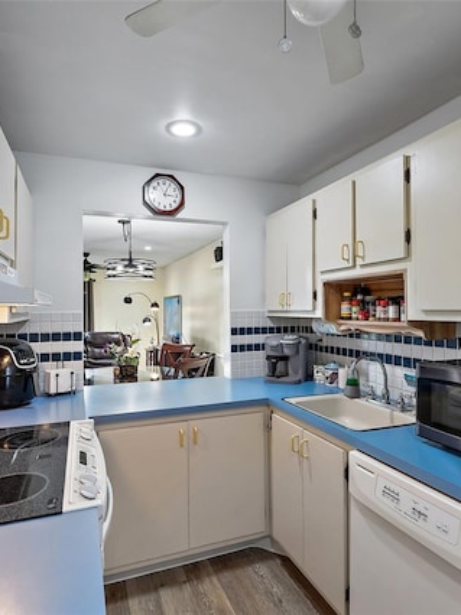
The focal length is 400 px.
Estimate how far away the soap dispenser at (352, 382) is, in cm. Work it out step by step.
Edges: (351, 366), (351, 398)
Real size ~ 17.6 cm
Size in pixels = 398 - 366 = 32 px
Distance = focal length * real size / size in pixels = 400 * 17.6 / 32 = 220.0 cm
